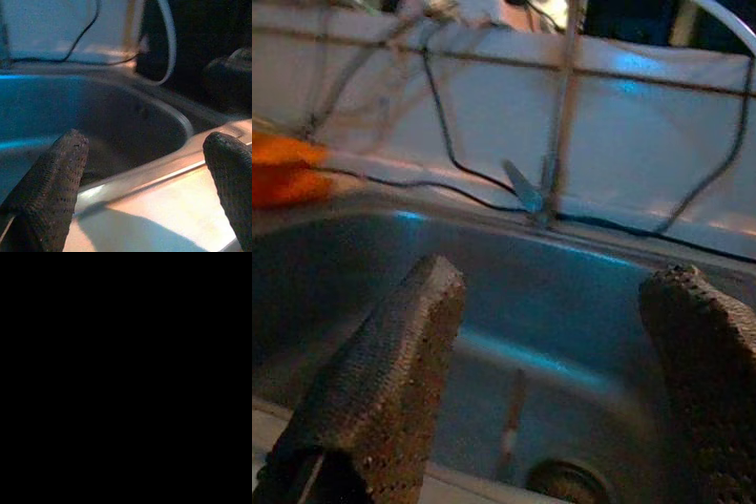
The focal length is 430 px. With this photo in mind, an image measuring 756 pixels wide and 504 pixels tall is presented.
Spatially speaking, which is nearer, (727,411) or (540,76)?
(727,411)

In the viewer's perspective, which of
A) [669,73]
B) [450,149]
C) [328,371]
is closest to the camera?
[328,371]

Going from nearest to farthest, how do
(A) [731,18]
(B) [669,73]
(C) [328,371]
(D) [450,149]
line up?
(C) [328,371] < (A) [731,18] < (B) [669,73] < (D) [450,149]

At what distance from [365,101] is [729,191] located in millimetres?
496

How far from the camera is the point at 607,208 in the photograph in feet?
1.780

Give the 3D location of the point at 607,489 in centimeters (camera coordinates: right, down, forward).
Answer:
(10.1, 23.2, 40.9)

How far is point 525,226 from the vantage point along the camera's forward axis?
526mm

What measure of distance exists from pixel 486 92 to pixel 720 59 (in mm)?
273

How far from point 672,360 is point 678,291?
15mm

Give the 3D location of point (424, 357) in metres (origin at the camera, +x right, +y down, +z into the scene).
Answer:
(-0.013, 0.017, 0.071)

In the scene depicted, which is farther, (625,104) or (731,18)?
(625,104)

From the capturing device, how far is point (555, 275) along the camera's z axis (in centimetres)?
49.2

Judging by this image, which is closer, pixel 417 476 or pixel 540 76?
pixel 417 476

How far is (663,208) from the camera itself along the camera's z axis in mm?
519

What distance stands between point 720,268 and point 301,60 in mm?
626

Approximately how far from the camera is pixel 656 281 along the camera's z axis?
9.8cm

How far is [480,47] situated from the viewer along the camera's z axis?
518 mm

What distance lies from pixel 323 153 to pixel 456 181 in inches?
6.83

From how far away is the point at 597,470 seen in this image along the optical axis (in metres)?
0.426

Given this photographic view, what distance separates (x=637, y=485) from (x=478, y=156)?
1.391ft

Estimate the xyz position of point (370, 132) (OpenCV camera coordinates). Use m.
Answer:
(-0.191, -0.173, 0.613)

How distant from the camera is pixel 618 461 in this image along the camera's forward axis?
0.430m

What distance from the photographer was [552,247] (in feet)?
1.606
